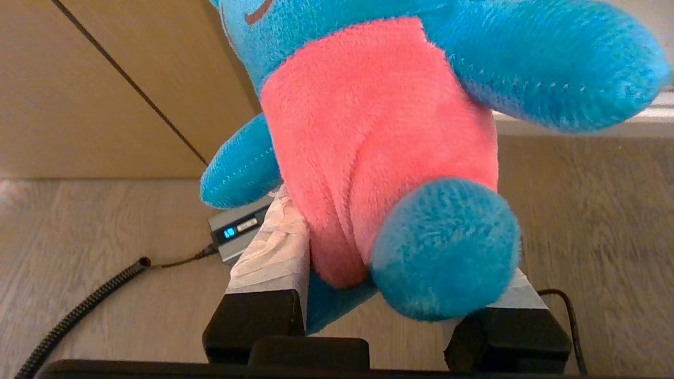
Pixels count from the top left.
The nearer to the camera, of the spot at pixel (90, 275) and the spot at pixel (630, 322), is the spot at pixel (630, 322).
By my estimate, the spot at pixel (595, 202) is 706 mm from the camera.
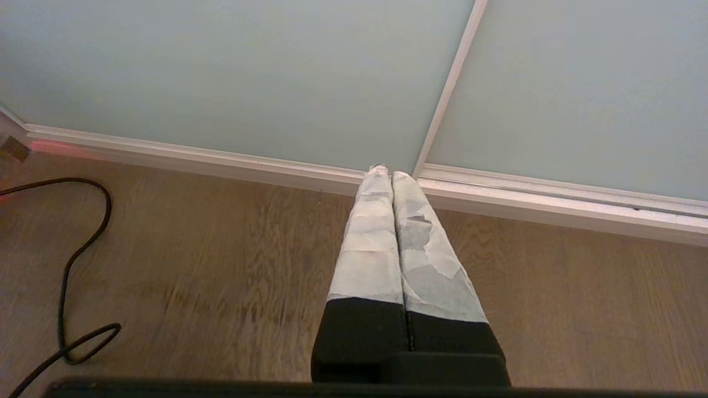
The nearer to the camera, of the spot at pixel (493, 47) and the spot at pixel (275, 334), is the spot at pixel (493, 47).
By my estimate, the spot at pixel (313, 293) is 681 mm from the camera.
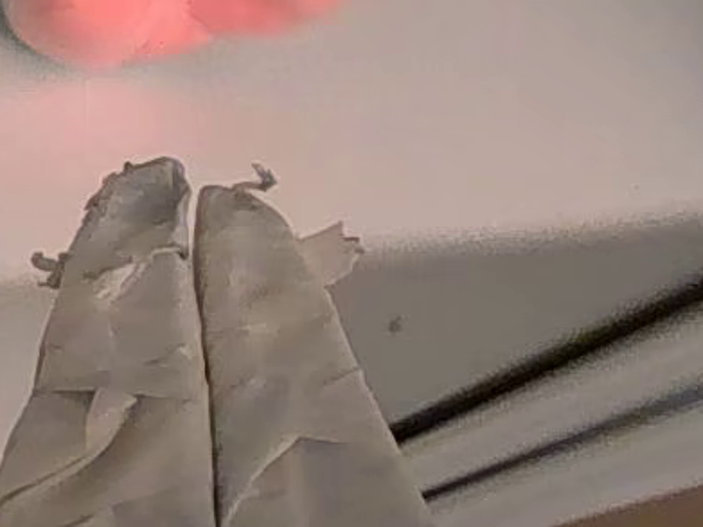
The nearer to the camera, of the spot at pixel (112, 40) and the spot at pixel (400, 213), is the spot at pixel (112, 40).
By my estimate, the spot at pixel (610, 148) is 612 mm from the camera.
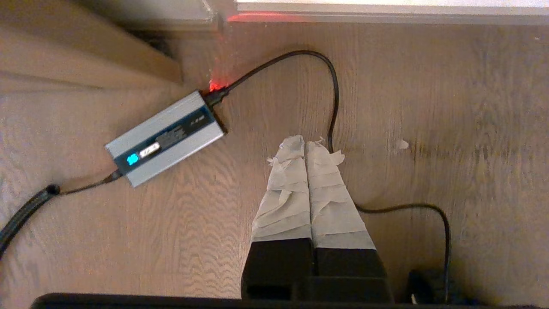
The nearer to the camera, of the spot at pixel (58, 56) and the spot at pixel (187, 122), is the spot at pixel (58, 56).
By my estimate, the spot at pixel (191, 110) is 526 mm from the camera.
